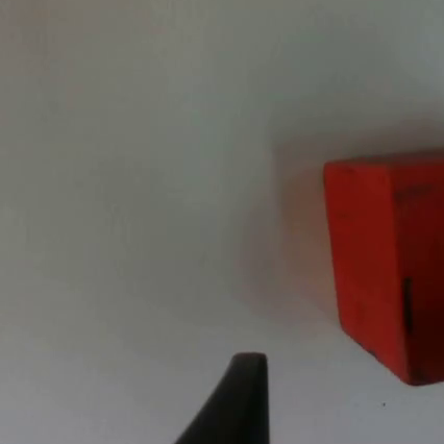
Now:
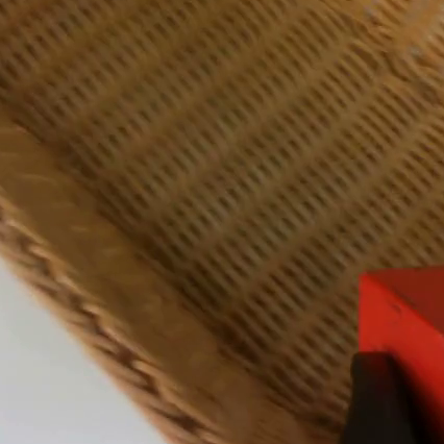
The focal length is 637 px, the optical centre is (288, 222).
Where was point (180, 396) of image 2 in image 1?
out of view
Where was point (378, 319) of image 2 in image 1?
moved
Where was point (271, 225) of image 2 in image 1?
out of view
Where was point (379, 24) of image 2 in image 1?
out of view
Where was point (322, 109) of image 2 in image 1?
out of view
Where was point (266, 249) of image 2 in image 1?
out of view
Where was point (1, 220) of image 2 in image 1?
out of view
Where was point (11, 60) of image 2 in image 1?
out of view
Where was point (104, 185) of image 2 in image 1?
out of view
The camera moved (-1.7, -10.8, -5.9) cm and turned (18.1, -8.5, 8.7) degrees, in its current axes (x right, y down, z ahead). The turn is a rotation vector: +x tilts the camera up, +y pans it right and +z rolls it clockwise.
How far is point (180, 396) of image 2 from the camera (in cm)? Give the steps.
Same point in image 1: out of view, so can't triangulate
Depth: about 18.6 cm
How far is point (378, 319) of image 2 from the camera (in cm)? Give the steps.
Same point in image 1: it moved, so can't triangulate
Depth: about 11.4 cm
